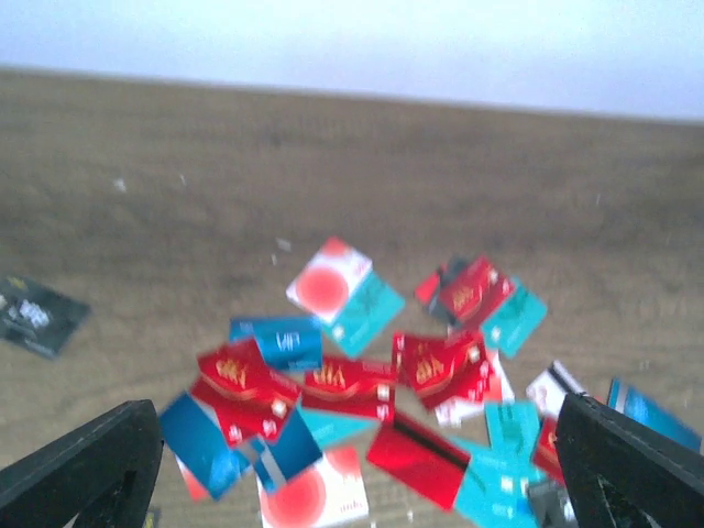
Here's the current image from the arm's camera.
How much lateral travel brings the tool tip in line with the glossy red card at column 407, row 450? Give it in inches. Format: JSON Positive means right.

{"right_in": 1.8}

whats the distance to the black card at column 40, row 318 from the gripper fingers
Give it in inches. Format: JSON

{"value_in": 15.6}

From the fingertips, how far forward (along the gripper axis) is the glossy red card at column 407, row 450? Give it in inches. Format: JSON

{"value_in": 8.2}

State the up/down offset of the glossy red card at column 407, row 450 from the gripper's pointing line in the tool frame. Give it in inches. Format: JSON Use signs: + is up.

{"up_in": -9.4}

